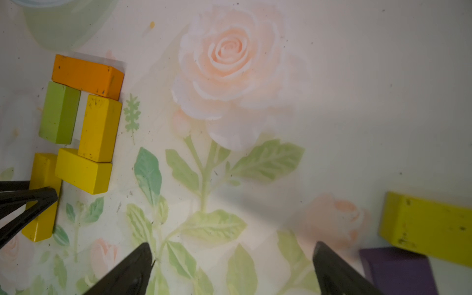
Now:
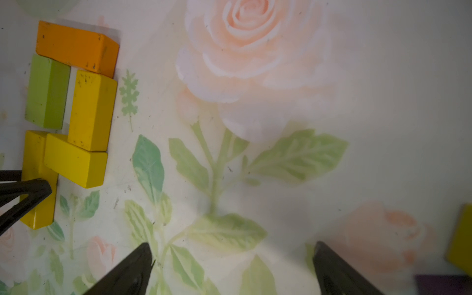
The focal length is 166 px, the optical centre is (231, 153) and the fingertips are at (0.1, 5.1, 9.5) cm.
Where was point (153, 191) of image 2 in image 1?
[151, 194]
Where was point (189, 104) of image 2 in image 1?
[182, 121]
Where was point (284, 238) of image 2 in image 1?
[261, 228]
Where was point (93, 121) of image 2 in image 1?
[101, 137]
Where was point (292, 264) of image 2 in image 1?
[267, 249]
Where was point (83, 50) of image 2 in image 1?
[94, 78]
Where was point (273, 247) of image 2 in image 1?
[252, 236]
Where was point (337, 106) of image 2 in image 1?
[295, 121]
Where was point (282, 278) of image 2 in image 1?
[260, 262]
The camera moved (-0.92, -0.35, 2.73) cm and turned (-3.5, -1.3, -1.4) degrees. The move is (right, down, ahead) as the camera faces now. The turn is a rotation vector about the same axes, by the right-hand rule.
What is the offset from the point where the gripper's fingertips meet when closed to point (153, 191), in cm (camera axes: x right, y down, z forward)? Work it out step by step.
Same point in image 1: (151, 194)
Lens distortion: small
Without the rotation = (151, 194) rotated by (3.5, 1.3, 1.4) degrees = (156, 181)
Disparity in y = 181 − 191 = -10 px
Pixels from centre = 181 − 153 = 28 px
Depth = (focal length × move down − pixels from centre × move ahead) ÷ disparity = (166 × (-0.35) − 28 × 2.73) ÷ (-10) = (-58.1 − 76.44) ÷ (-10) = -134.54 ÷ (-10) = 13.5 cm
Right of the camera ≈ -6.4 cm
Down from the camera ≈ 2.9 cm
From the fingertips = (right, down, depth) − fingertips = (-6.4, 2.9, 13.5) − (0.1, 5.1, 9.5) = (-6.5, -2.2, 4.0) cm
Between the fingers? no
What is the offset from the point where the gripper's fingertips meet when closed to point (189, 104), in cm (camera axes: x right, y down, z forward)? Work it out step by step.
Same point in image 1: (182, 121)
Lens distortion: small
Without the rotation = (182, 121) rotated by (3.5, 1.3, 1.4) degrees = (186, 109)
Disparity in y = 109 − 104 = 5 px, too small to triangulate
Depth by eye ≈ 12.4 cm
Right of the camera ≈ -3.1 cm
Down from the camera ≈ -3.4 cm
From the fingertips = (right, down, depth) − fingertips = (-3.1, -3.4, 12.4) − (0.1, 5.1, 9.5) = (-3.2, -8.5, 2.9) cm
Between the fingers? no
